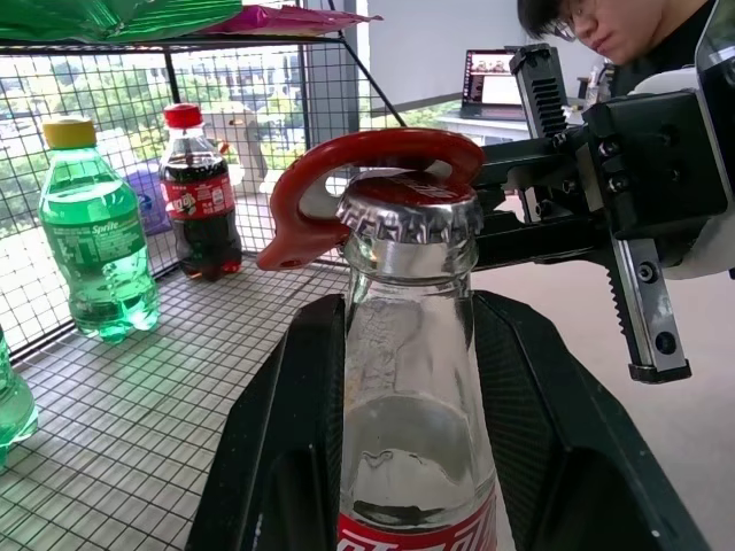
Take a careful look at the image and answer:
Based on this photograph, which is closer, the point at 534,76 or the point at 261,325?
the point at 534,76

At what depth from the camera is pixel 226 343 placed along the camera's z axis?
34.0cm

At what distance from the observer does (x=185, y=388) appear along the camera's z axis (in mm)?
296

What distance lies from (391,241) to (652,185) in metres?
0.08

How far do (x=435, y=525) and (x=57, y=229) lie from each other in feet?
1.00

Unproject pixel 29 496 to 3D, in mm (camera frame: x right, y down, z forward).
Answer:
(-170, 110, 228)

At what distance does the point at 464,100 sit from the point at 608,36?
81.0 cm

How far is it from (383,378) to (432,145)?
0.05m

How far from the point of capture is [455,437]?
10.7cm

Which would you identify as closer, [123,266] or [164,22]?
[164,22]

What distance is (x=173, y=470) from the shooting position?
0.24 metres

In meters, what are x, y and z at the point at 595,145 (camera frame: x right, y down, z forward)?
(0.062, -0.036, 0.122)

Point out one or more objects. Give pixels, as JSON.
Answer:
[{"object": "glass bottle", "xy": [415, 380]}]

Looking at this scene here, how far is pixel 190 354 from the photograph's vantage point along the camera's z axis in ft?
1.08

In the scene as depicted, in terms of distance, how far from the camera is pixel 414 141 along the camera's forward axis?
0.09 metres

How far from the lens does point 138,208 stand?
0.33 metres

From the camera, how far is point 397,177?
91 millimetres
